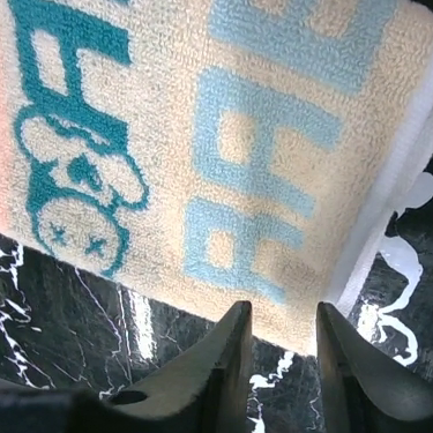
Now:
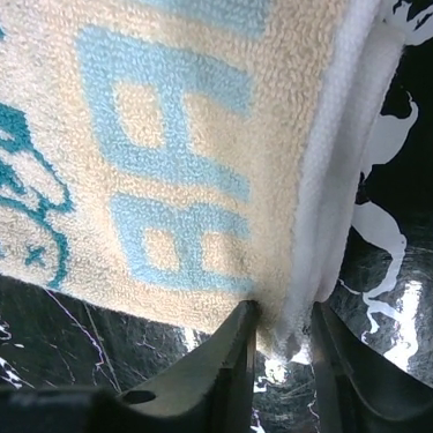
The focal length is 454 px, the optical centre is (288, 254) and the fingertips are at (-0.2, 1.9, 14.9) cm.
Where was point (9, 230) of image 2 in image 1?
[76, 221]
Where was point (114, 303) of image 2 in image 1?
[161, 295]
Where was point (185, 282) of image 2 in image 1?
[232, 280]
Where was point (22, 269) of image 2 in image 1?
[81, 257]
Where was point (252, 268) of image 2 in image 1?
[291, 275]
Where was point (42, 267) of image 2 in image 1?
[100, 257]
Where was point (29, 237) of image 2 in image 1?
[94, 229]
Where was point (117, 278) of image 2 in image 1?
[168, 273]
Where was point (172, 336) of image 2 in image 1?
[195, 332]
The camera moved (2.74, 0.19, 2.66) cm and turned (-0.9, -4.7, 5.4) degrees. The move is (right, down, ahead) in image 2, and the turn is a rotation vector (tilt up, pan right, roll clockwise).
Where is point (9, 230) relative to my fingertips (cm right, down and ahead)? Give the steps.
Same point in image 1: (76, 221)
Lens distortion: small
Corrected for the turn = (76, 221) rotated by (0.9, 4.7, -5.4) degrees = (117, 233)
Parallax in x = 117 − 9 = 108 px
Pixels from centre = 117 − 288 = -171 px
Depth = (focal length × move right − pixels from centre × move ahead) / parallax = (454 × 2.74 − (-171) × 2.66) / 108 = (1243.96 − (-454.86)) / 108 = 1698.82 / 108 = 15.7 cm
Right of the camera ≈ -9.8 cm
Down from the camera ≈ -0.8 cm
From the fingertips = (right, down, depth) − fingertips = (-9.8, -0.8, 15.7) − (-0.2, 1.9, 14.9) = (-9.6, -2.7, 0.8) cm
Between the fingers? no
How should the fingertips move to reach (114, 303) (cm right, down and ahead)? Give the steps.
Same point in image 1: (161, 295)
Lens distortion: small
Corrected for the turn = (161, 295) rotated by (0.9, 4.7, -5.4) degrees = (204, 297)
Parallax in x = 204 − 114 = 90 px
Pixels from centre = 204 − 288 = -84 px
Depth = (focal length × move right − pixels from centre × move ahead) / parallax = (454 × 2.74 − (-84) × 2.66) / 90 = (1243.96 − (-223.44)) / 90 = 1467.4 / 90 = 16.3 cm
Right of the camera = (x − centre x) × depth / focal length = (114 − 288) × 16.3 / 454 = -6.2 cm
Down from the camera = (y − centre y) × depth / focal length = (303 − 254) × 16.3 / 454 = 1.8 cm
From the fingertips = (right, down, depth) − fingertips = (-6.2, 1.8, 16.3) − (-0.2, 1.9, 14.9) = (-6.0, -0.1, 1.4) cm
Between the fingers? no
